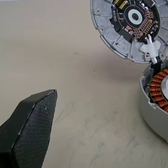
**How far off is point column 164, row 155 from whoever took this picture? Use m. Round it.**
0.12

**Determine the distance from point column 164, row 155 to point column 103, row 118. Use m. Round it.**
0.05

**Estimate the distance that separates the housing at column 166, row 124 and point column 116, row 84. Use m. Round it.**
0.08

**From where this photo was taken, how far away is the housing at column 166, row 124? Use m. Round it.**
0.12

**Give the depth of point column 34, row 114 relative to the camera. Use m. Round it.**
0.08

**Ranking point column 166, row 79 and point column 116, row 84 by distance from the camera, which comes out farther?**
point column 116, row 84

